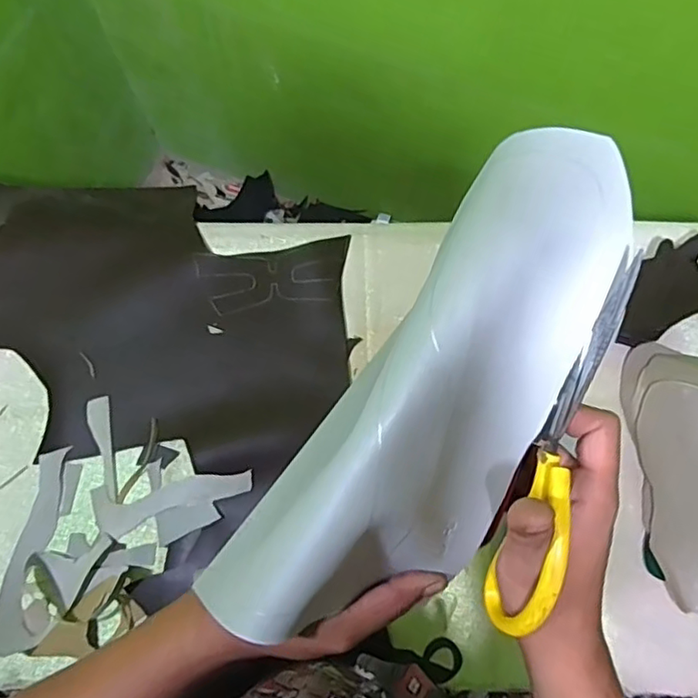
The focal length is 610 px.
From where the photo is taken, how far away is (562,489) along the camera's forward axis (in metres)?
0.306

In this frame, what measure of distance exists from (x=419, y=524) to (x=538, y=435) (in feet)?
0.261

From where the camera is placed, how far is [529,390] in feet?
1.051

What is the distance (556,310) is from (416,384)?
0.080 m

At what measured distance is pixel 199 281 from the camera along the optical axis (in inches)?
32.93

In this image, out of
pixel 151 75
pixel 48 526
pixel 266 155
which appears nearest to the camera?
pixel 48 526

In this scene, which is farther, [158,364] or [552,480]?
[158,364]

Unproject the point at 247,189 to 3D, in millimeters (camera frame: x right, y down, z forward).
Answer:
(-270, -426, 1627)

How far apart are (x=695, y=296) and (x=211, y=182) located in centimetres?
126.7

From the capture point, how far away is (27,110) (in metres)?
1.224

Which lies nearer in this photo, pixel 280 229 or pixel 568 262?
pixel 568 262

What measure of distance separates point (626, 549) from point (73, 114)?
1338 mm

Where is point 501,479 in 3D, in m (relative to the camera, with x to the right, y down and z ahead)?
(0.085, 0.073, 0.340)

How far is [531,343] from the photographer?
31.2 centimetres

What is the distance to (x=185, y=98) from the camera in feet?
4.540

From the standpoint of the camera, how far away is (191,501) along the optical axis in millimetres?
756

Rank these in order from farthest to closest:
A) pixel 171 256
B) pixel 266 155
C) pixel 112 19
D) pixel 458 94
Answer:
pixel 266 155, pixel 112 19, pixel 458 94, pixel 171 256

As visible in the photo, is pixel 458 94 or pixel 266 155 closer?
pixel 458 94

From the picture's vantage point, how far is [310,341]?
822 mm

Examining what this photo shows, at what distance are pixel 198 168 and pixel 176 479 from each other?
3.890 feet

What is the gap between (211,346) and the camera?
81.8cm

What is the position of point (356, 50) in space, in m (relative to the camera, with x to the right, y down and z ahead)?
(0.014, -0.554, 1.132)

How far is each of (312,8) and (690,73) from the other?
62.2 cm
